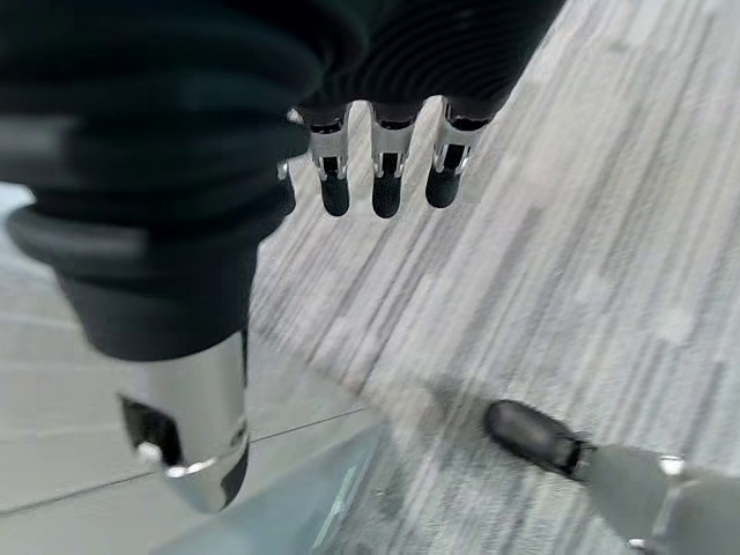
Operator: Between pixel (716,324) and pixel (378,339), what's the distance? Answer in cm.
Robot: Best guess: 43.9cm.
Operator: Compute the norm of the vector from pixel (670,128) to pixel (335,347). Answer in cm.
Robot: Estimated: 60.5cm.
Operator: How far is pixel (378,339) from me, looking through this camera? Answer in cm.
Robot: Its depth is about 56.3cm.
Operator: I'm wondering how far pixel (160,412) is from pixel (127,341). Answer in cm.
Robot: About 1.7cm apart.
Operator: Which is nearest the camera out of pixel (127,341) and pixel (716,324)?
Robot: Pixel (127,341) is the nearer one.
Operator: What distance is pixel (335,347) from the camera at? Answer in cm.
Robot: I'd estimate 57.4cm.
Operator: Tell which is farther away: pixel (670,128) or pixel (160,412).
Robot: The more distant is pixel (670,128).
